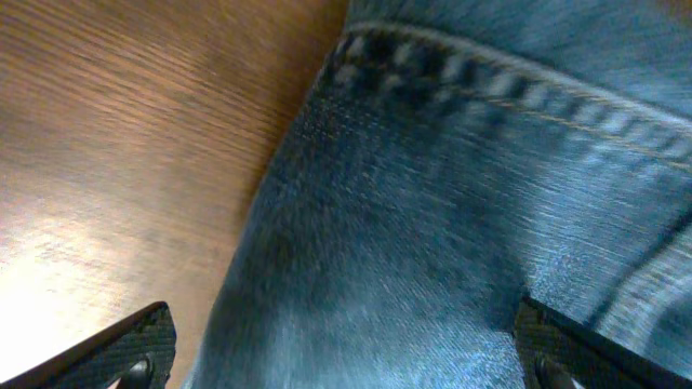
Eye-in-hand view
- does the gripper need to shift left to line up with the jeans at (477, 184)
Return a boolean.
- False
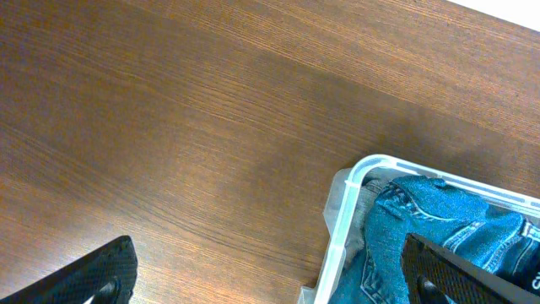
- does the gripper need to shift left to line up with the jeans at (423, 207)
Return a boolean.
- False
